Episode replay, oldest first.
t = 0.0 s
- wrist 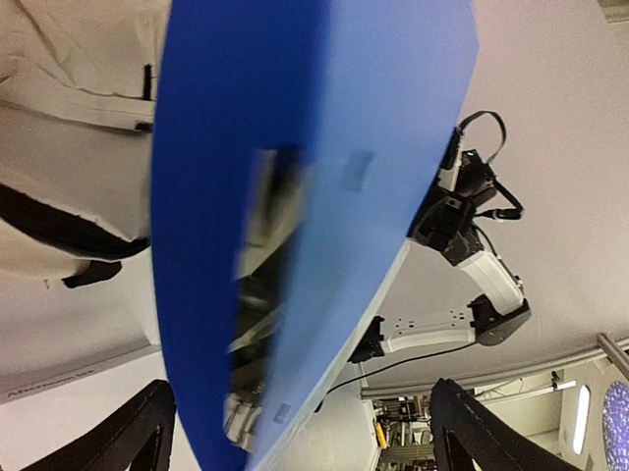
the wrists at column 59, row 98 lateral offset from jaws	Left 25.7 centimeters
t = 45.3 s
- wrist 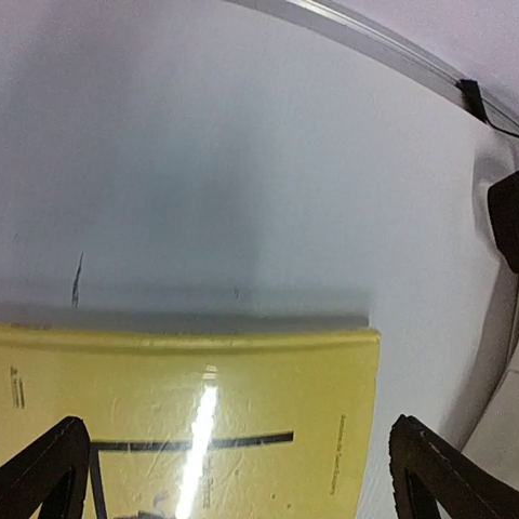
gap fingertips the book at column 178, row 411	9.0 centimeters
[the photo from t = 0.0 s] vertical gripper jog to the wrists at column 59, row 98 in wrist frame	Up 9.7 centimeters
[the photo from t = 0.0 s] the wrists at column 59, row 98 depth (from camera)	26.4 centimeters
